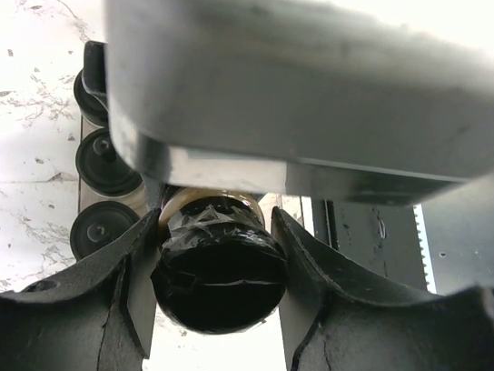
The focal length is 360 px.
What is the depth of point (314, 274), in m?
0.083
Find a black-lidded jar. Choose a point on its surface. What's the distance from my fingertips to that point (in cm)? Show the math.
Where the fingertips would meet: at (218, 218), depth ≈ 14.9 cm
Black-lidded jar: at (220, 275), depth ≈ 10.4 cm
Ahead = object depth - fingertip depth = 10.4 - 14.9 = -4.5 cm
Right of the fingertips ≈ 0.1 cm
Down from the fingertips ≈ 1.1 cm
Straight-line distance = sqrt(ahead^2 + right^2 + down^2) = sqrt((-4.5)^2 + 0.1^2 + 1.1^2) = 4.6 cm
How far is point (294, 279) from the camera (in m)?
0.101
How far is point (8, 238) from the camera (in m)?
0.394
